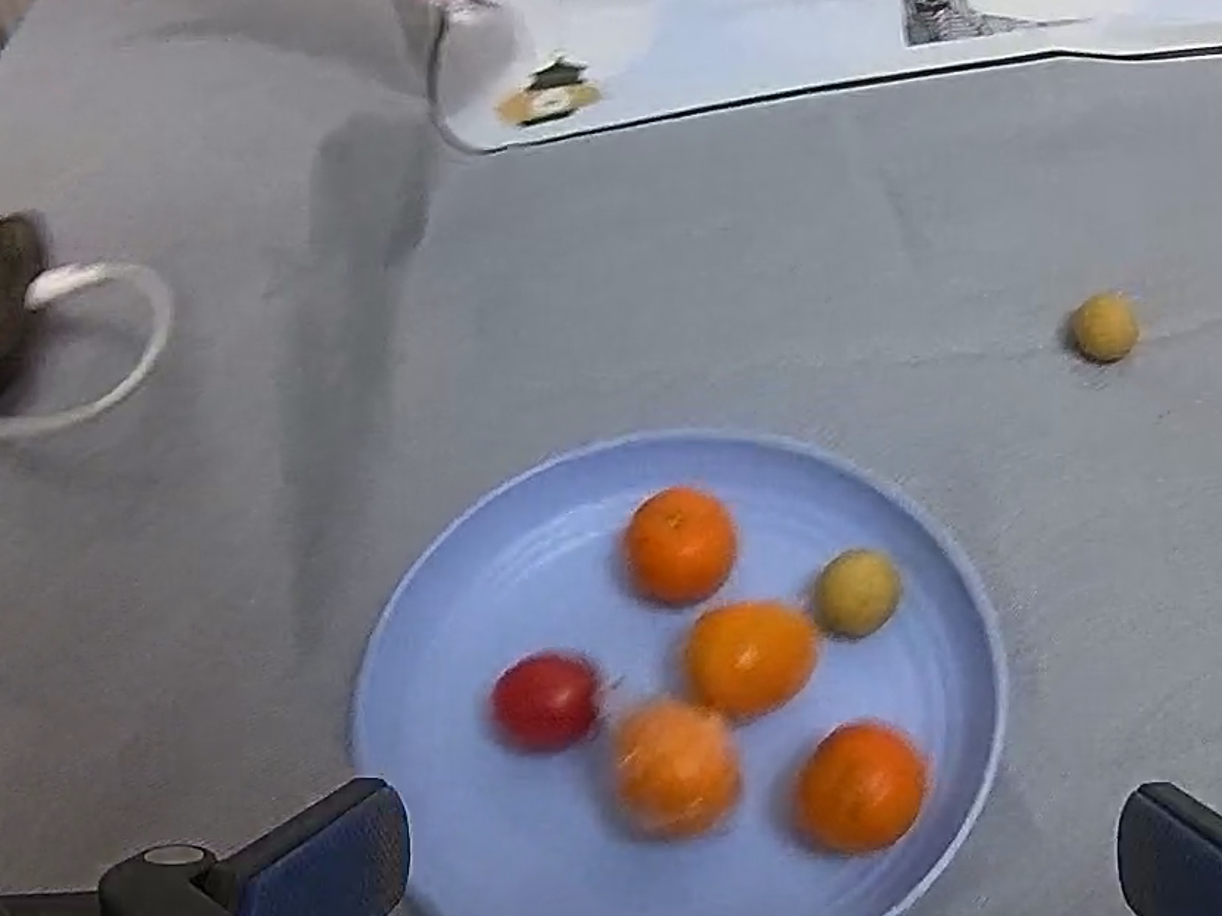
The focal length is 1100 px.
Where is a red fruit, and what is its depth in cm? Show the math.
Pixel: (544, 702)
Opposite edges: (545, 653), (545, 750)
Apparent size = 750 - 653 = 97 px
True size ≈ 3.0 cm
Depth = focal length · true size / apparent size = 1100 · 3.0 / 97 = 34.0 cm
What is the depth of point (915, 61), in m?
0.571
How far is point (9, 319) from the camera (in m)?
0.242
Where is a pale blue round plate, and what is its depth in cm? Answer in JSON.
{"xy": [527, 868], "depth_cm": 30.7}
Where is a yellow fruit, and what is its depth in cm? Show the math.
Pixel: (855, 596)
Opposite edges: (823, 627), (889, 560)
Apparent size = √((889 - 823)² + (627 - 560)²) = 94 px
True size ≈ 3.0 cm
Depth = focal length · true size / apparent size = 1100 · 3.0 / 94 = 35.1 cm
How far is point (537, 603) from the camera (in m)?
0.364
